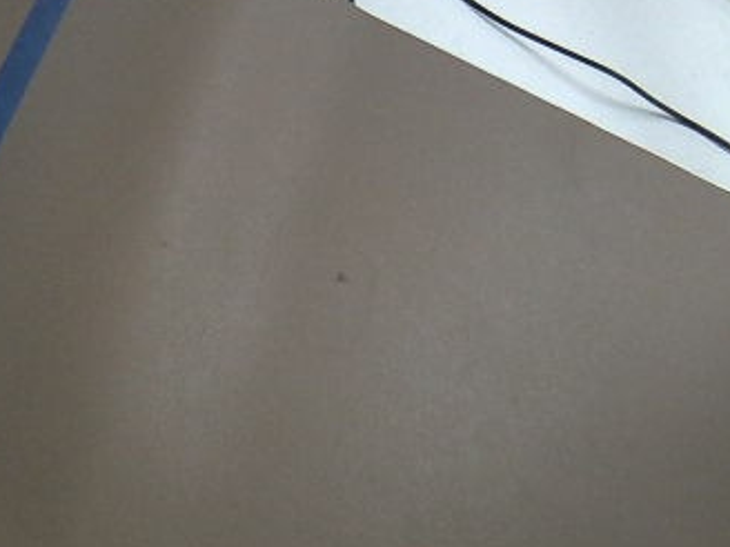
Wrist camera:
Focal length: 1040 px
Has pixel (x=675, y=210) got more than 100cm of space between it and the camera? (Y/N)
N.

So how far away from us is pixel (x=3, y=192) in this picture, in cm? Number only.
30.3

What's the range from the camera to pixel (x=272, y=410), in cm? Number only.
30.9

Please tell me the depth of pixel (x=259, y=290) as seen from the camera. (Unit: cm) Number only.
32.6

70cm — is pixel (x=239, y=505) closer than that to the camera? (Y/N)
Y.

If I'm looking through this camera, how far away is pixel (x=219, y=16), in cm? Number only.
37.0

